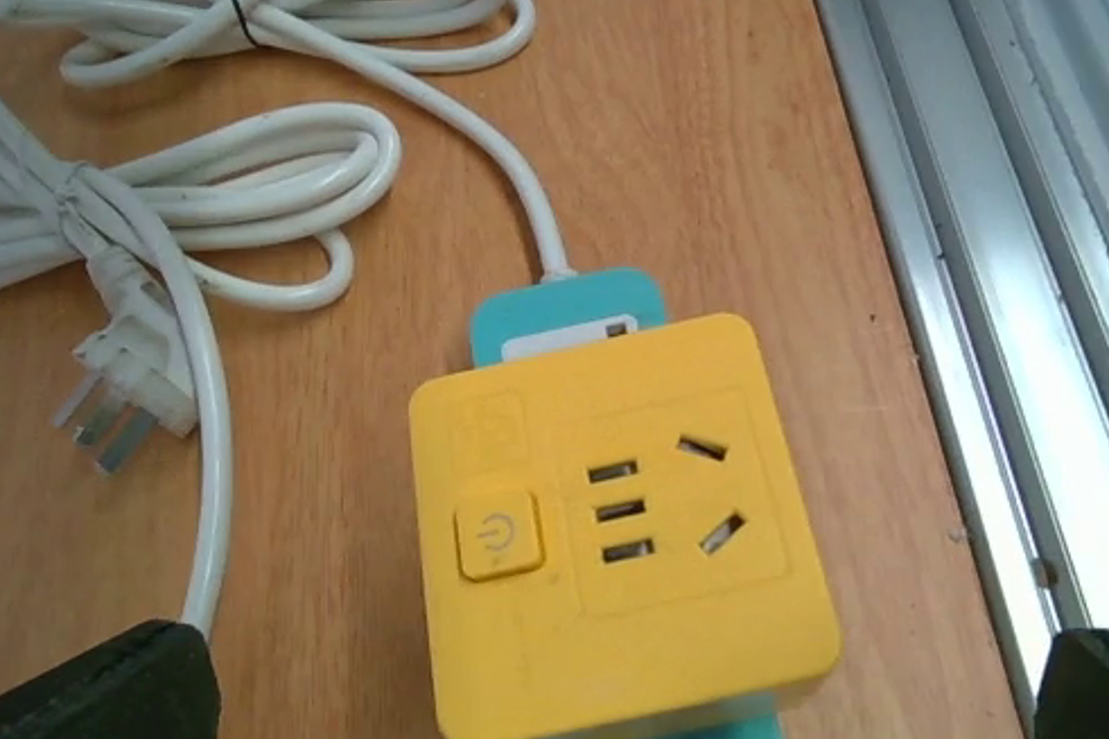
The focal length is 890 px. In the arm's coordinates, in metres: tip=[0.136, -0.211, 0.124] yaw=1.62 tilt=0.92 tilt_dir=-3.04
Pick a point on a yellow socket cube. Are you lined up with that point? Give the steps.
Yellow socket cube: at (617, 532)
Spot straight below the gripper: (643, 707)
Offset right in the image: about -0.004 m
Offset up in the image: about 0.025 m
Image right, in the arm's axes = (cos(yaw), sin(yaw)) = (cos(1.62), sin(1.62)) = (-0.049, 0.999)
Image up, in the arm's axes = (-sin(yaw), cos(yaw)) = (-0.999, -0.049)
Move = offset right * image right + offset up * image up = -0.004 * (-0.049, 0.999) + 0.025 * (-0.999, -0.049) = (-0.025, -0.005) m
Target = tip + move = (0.136, -0.211) + (-0.025, -0.005) = (0.111, -0.216) m
Distance to move = sqrt((-0.025)^2 + (-0.005)^2) = 0.025 m
Lined up (within 0.02 m)? 0.025 >= 0.02, so no
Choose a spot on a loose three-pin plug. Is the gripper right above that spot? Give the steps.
Loose three-pin plug: at (120, 383)
Spot straight below the gripper: (643, 707)
Offset right in the image: about -0.134 m
Offset up in the image: about 0.081 m
Image right, in the arm's axes = (cos(yaw), sin(yaw)) = (cos(1.62), sin(1.62)) = (-0.049, 0.999)
Image up, in the arm's axes = (-sin(yaw), cos(yaw)) = (-0.999, -0.049)
Move = offset right * image right + offset up * image up = -0.134 * (-0.049, 0.999) + 0.081 * (-0.999, -0.049) = (-0.074, -0.138) m
Target = tip + move = (0.136, -0.211) + (-0.074, -0.138) = (0.062, -0.349) m
Distance to move = sqrt((-0.074)^2 + (-0.138)^2) = 0.157 m
Lined up (within 0.02 m)? 0.157 >= 0.02, so no
